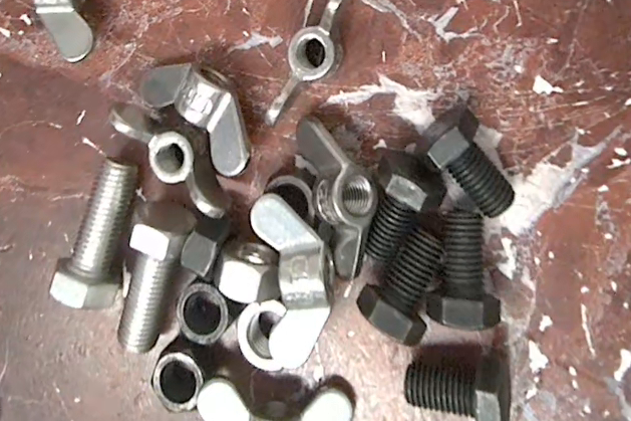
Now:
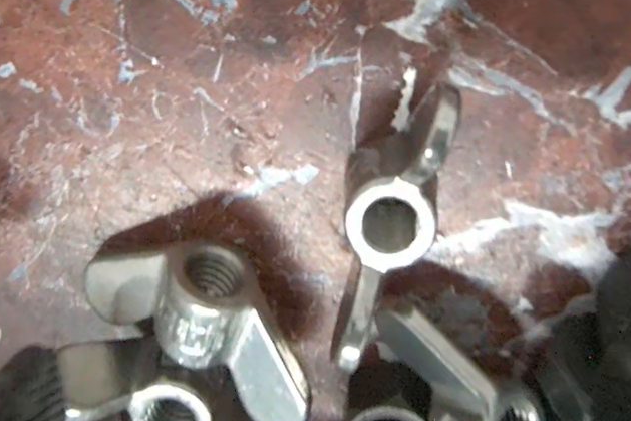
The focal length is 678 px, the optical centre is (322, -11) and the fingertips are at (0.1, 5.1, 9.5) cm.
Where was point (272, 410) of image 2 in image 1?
[226, 160]
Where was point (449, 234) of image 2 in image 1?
[346, 91]
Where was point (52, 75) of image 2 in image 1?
out of view
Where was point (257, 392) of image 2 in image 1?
[220, 148]
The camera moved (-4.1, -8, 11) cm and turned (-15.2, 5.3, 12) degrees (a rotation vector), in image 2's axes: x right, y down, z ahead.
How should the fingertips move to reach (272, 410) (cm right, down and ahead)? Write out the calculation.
Same point in image 1: (226, 160)
Lens distortion: small
Corrected for the turn = (226, 160) rotated by (15.2, -5.3, -12) degrees = (184, 1)
Parallax in y = 1 − 410 = -409 px
Pixels from centre = 1 − (-11) = 12 px
Depth = (focal length × move down − pixels from centre × move ahead) ÷ parallax = (678 × (-8) − 12 × 11) ÷ (-409) = (-5424 − 132) ÷ (-409) = -5556 ÷ (-409) = 13.6 cm
Right of the camera ≈ -1.0 cm
Down from the camera ≈ 7.9 cm
From the fingertips = (right, down, depth) − fingertips = (-1.0, 7.9, 13.6) − (0.1, 5.1, 9.5) = (-1.1, 2.8, 4.1) cm
Between the fingers? no
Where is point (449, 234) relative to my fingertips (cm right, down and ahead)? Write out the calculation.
Same point in image 1: (346, 91)
Lens distortion: small
Corrected for the turn = (346, 91) rotated by (15.2, -5.3, -12) degrees = (285, -89)
Parallax in y = -89 − 234 = -323 px
Pixels from centre = -89 − (-11) = -78 px
Depth = (focal length × move down − pixels from centre × move ahead) ÷ parallax = (678 × (-8) − (-78) × 11) ÷ (-323) = (-5424 − (-858)) ÷ (-323) = -4566 ÷ (-323) = 14.1 cm
Right of the camera ≈ 2.7 cm
Down from the camera ≈ 4.7 cm
From the fingertips = (right, down, depth) − fingertips = (2.7, 4.7, 14.1) − (0.1, 5.1, 9.5) = (2.6, -0.4, 4.6) cm
Between the fingers? no
